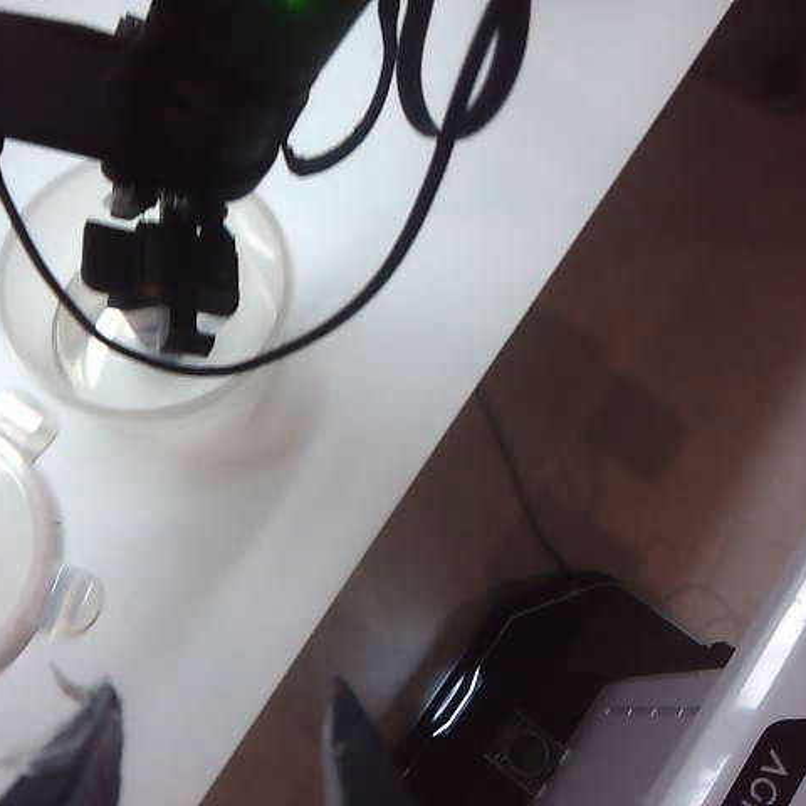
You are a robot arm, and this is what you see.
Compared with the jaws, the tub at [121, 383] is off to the left.
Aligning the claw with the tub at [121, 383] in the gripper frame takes 4 in left and 5 in down.
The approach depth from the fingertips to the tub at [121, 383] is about 13 in.
